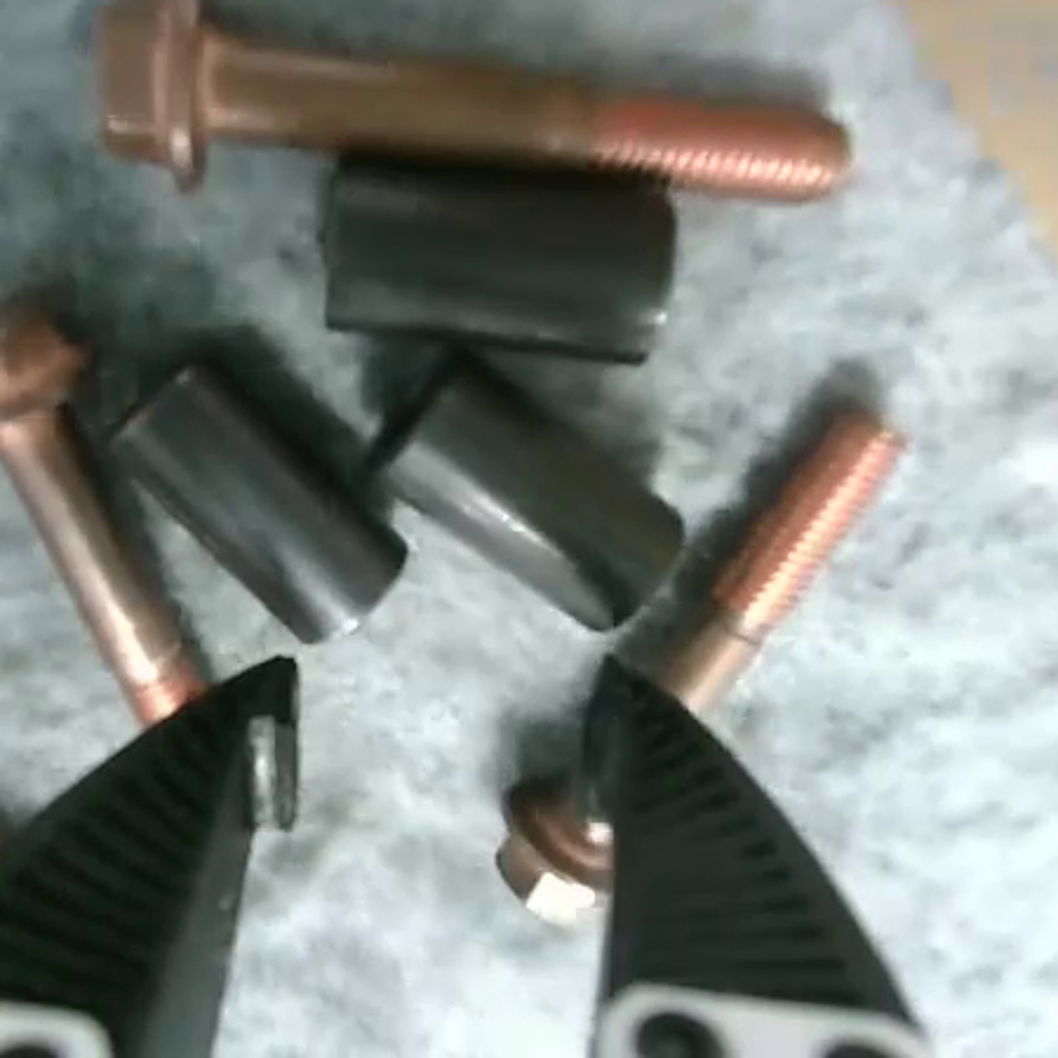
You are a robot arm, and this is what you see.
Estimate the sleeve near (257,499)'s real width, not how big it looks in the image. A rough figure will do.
About 16 mm.
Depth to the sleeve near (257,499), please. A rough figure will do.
About 116 mm.
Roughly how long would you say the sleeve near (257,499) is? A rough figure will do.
About 34 mm.
